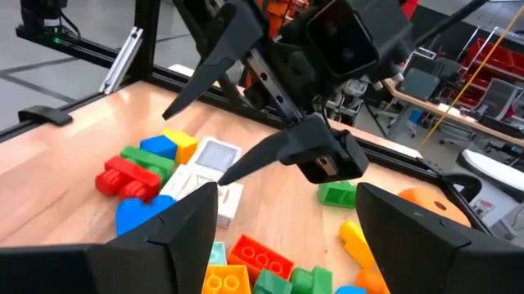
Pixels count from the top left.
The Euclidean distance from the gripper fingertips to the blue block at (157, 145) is 0.29 m.
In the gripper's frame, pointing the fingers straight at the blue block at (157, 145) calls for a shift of 0.15 m to the left and 0.07 m down.
